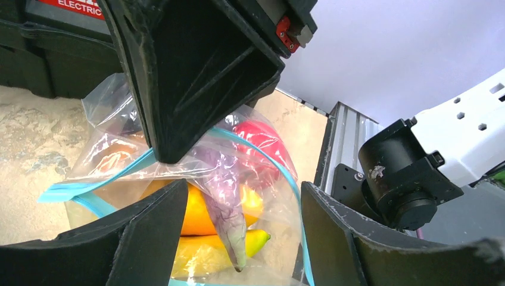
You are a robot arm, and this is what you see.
Operator: Horizontally speaking, is the purple eggplant at 223,214 right of the tool tip? True or false?
Robot: False.
Operator: Horizontally speaking, is the yellow banana at 202,258 right of the tool tip? True or false?
Robot: False.
